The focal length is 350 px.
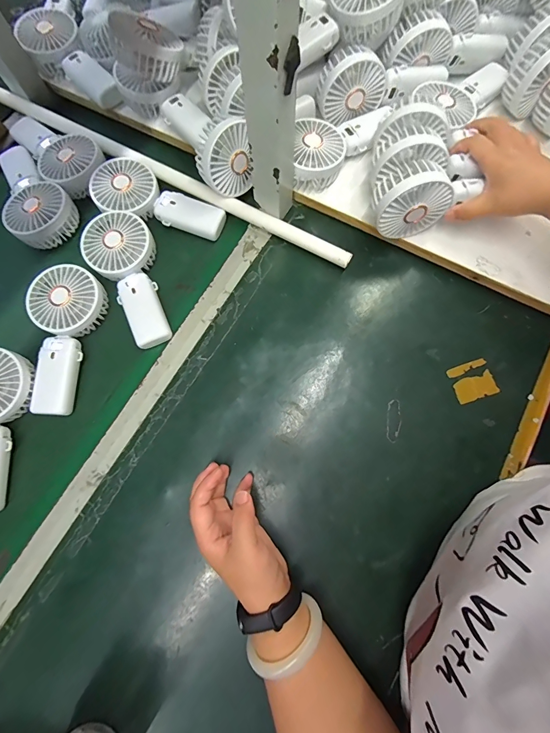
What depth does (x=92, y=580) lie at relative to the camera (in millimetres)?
370

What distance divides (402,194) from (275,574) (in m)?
0.410

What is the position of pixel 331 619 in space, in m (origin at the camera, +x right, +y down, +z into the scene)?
(0.059, 0.262, 0.361)

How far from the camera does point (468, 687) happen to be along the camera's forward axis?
20.2 centimetres

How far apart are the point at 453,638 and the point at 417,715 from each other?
5.3cm

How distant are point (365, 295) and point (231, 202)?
221mm

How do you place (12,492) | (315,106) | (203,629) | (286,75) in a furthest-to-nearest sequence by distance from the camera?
(315,106) > (12,492) > (203,629) > (286,75)

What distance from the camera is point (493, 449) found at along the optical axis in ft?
1.336

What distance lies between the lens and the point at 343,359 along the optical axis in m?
0.435

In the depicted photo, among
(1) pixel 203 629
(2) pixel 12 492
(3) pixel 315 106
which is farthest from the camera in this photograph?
(3) pixel 315 106

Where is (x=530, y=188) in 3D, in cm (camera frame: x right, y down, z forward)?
(28.0, -19.5, 38.2)

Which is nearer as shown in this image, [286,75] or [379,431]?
[286,75]

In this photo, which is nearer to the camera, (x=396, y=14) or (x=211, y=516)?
(x=211, y=516)

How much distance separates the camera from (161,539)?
0.388 metres

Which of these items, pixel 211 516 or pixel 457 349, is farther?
pixel 457 349

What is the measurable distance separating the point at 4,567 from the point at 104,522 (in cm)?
13.0

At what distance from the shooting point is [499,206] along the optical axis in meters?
0.396

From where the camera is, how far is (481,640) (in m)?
0.213

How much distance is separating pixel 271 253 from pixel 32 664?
0.528m

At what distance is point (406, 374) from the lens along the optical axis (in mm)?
430

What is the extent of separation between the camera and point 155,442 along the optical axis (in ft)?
1.332

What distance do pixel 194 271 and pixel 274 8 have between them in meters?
0.287

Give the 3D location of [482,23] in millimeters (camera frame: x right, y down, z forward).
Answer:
(288, -477, 485)
